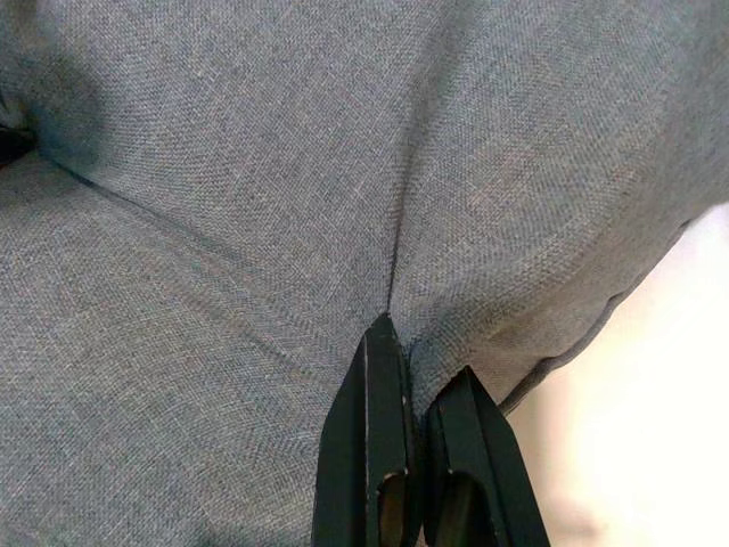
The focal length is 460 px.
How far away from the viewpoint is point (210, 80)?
113 mm

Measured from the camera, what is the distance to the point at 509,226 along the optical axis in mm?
83

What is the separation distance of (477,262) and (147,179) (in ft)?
0.281

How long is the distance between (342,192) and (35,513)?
0.089m

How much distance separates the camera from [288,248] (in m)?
0.112

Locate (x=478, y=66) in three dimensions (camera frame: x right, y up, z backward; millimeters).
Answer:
(25, 45, -103)

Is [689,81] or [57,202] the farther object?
[57,202]

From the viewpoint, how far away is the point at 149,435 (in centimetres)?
9.4

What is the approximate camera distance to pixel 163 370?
100 millimetres

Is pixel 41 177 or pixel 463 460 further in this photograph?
pixel 41 177

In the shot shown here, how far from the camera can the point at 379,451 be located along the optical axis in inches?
2.63

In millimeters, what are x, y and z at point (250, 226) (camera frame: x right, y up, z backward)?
(-28, 10, -113)

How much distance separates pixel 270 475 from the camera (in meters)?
0.095

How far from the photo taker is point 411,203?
0.328ft

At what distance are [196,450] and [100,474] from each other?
0.057 feet

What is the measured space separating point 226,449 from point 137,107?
83 millimetres

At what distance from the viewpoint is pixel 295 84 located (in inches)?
4.42

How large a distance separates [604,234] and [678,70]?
33mm

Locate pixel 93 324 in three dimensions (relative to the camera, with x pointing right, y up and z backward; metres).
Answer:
(-0.060, -0.012, -0.102)

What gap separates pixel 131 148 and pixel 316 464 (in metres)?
0.088

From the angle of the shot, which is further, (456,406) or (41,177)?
(41,177)
